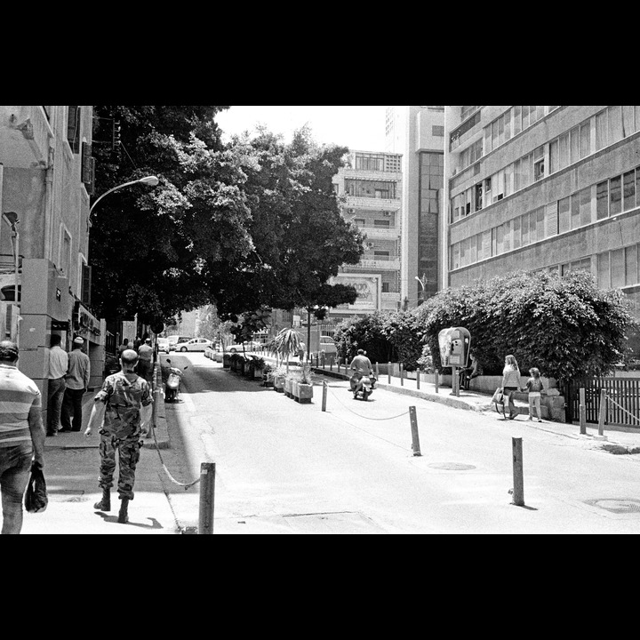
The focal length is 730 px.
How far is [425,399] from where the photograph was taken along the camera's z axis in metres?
24.8

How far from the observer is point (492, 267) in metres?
43.6

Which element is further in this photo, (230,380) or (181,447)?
(230,380)

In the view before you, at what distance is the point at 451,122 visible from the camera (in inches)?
2108

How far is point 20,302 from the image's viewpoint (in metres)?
13.5

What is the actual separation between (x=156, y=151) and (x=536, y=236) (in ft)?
68.1

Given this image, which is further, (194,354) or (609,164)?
(194,354)

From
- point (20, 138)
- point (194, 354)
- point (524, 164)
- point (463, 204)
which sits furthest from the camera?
point (194, 354)

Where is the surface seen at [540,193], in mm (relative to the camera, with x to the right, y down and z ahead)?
(11558, -6628, 37938)

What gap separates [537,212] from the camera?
3859 centimetres

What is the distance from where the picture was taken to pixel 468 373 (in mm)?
26859

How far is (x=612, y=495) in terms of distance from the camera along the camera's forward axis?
411 inches

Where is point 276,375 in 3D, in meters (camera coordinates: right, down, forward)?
(-1.60, 2.07, 26.97)

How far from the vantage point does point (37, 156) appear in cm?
1390

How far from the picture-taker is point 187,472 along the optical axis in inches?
472

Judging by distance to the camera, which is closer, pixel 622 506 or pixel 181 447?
pixel 622 506

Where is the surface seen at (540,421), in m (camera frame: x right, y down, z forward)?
(5.70, 2.64, 18.80)

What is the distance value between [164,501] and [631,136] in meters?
27.3

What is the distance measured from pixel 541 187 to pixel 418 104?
33.3m

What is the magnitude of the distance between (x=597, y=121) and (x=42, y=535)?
3295 centimetres

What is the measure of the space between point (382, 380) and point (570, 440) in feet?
55.0

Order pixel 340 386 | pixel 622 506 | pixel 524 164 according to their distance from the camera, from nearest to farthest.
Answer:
1. pixel 622 506
2. pixel 340 386
3. pixel 524 164

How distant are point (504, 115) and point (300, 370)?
941 inches
